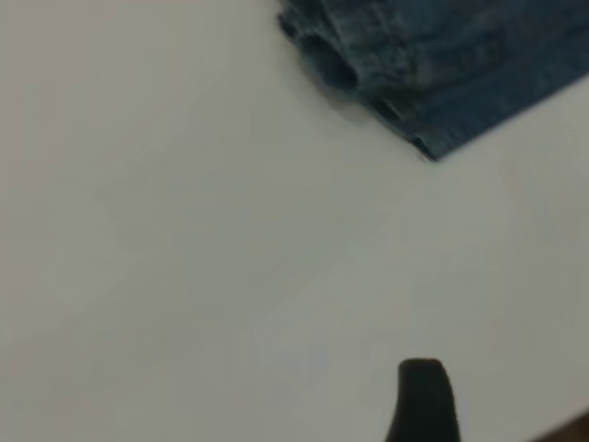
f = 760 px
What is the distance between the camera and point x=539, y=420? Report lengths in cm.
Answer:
46.9
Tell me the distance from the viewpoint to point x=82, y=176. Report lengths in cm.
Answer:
56.7
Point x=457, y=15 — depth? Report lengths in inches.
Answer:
21.9
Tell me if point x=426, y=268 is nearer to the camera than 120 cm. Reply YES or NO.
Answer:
YES
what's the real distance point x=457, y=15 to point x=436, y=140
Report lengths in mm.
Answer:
94
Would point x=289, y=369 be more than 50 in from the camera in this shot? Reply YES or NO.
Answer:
NO
